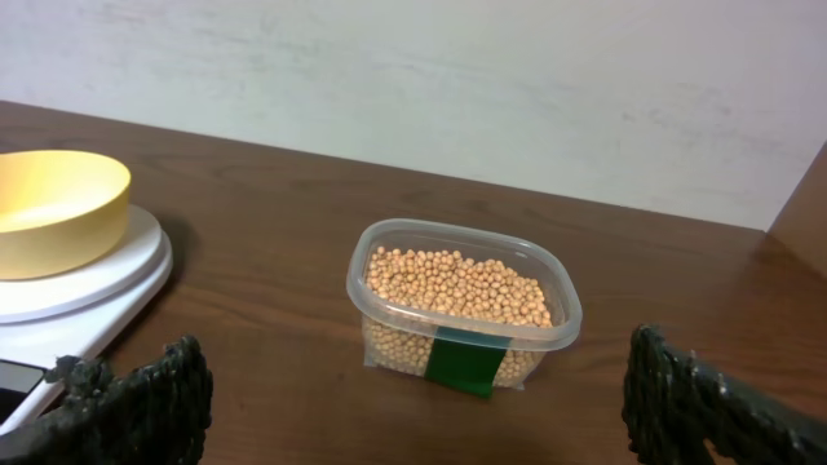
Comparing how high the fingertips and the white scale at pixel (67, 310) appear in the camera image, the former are lower.
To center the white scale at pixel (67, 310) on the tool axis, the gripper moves 22.4 centimetres left and 8.9 centimetres down.
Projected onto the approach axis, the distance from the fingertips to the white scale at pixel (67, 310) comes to 15.1 centimetres.
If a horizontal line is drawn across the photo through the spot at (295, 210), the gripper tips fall below it.
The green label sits 19.5 centimetres from the gripper's fingertips.
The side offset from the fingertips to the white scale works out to 22.4 centimetres left.
